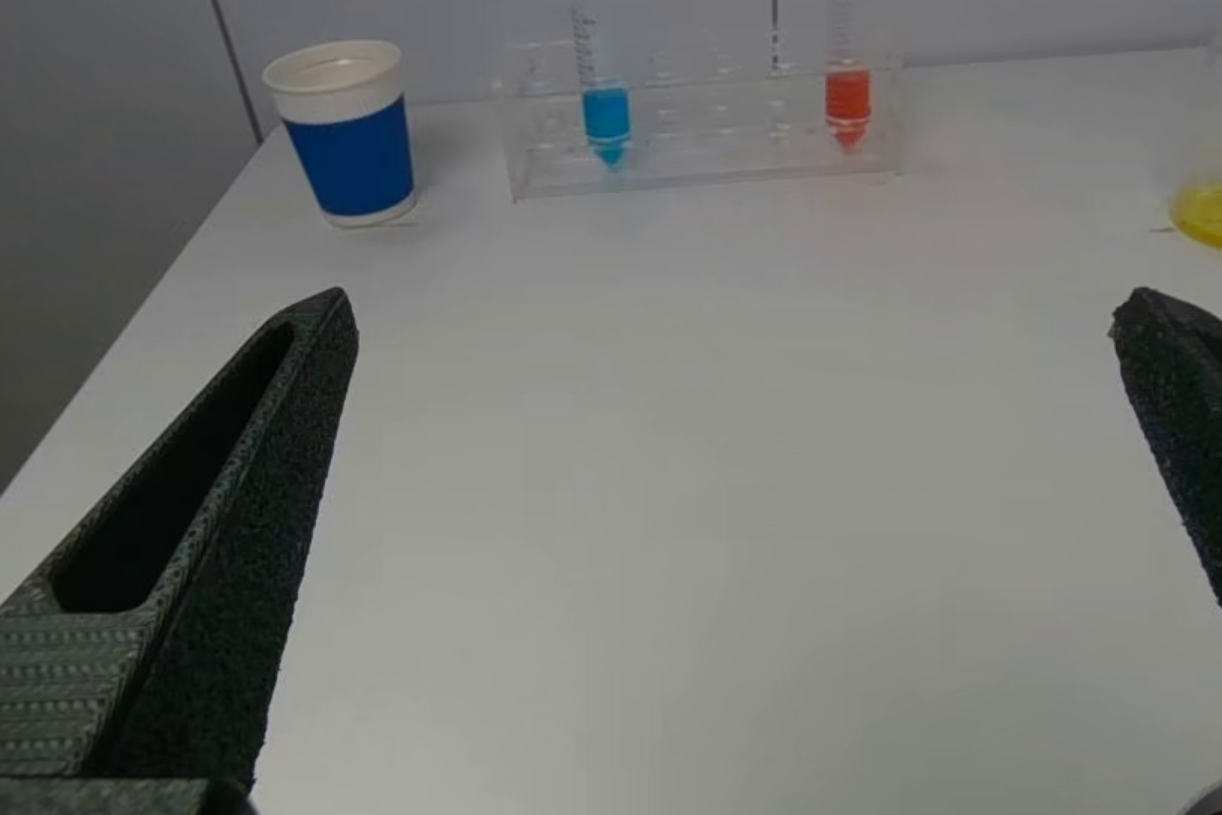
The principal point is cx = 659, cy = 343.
1. Where is the blue paper cup located with respect to the camera? Answer as x, y, z in centimetres, with axes x right, y up, z forward.
-19.2, 13.4, 54.4
2. With the camera at the origin and axes x right, y up, z forward, what are the coordinates of the test tube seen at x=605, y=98 in centimetres?
-3.3, 14.9, 58.9
